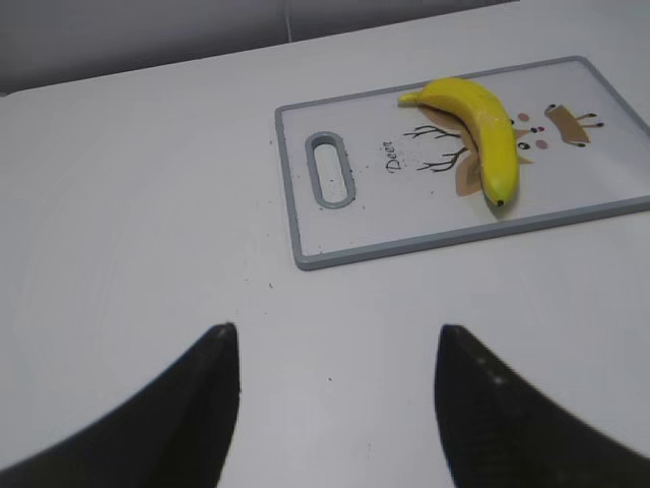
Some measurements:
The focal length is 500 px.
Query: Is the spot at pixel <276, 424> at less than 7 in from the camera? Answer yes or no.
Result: No
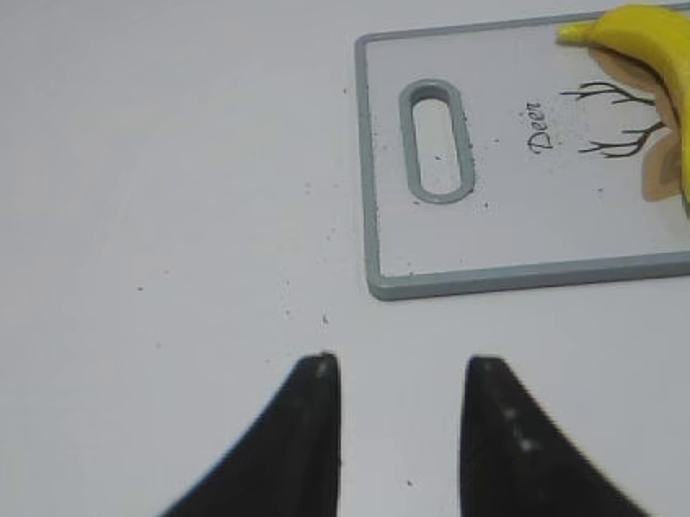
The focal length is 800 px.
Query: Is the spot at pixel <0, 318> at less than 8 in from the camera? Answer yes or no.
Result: No
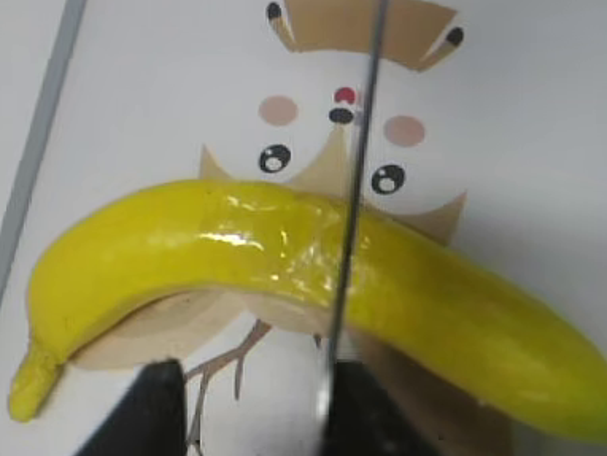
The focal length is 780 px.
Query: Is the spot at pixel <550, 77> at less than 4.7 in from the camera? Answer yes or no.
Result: No
